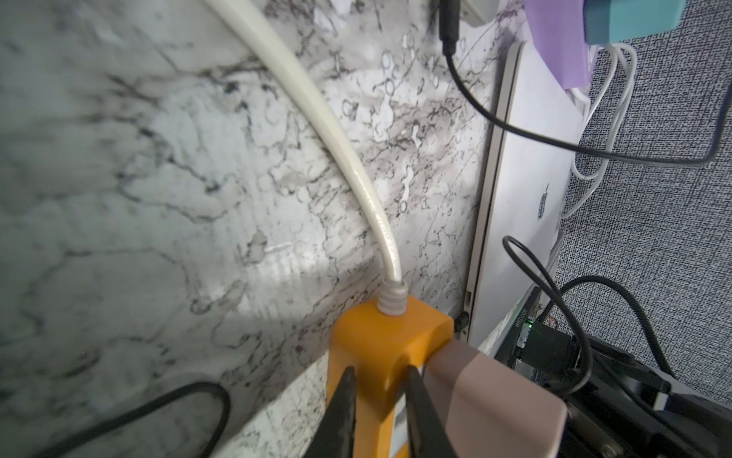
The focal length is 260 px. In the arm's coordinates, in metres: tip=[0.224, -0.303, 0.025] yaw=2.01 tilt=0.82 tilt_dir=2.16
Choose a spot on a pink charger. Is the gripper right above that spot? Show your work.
Pink charger: at (487, 392)
Going straight down, the gripper lands at: (346, 354)
Error right in the image ≈ 0.021 m
Error up in the image ≈ 0.002 m
Image right, in the arm's axes = (cos(yaw), sin(yaw)) = (cos(2.01), sin(2.01)) = (-0.425, 0.905)
Image up, in the arm's axes = (-sin(yaw), cos(yaw)) = (-0.905, -0.425)
Move = error right * image right + error up * image up = 0.021 * (-0.425, 0.905) + 0.002 * (-0.905, -0.425) = (-0.011, 0.018) m
Target = tip + move = (0.224, -0.303) + (-0.011, 0.018) = (0.213, -0.285) m
Distance to move = sqrt((-0.011)^2 + 0.018^2) = 0.021 m
Lined up (within 0.02 m)? 0.021 >= 0.02, so no
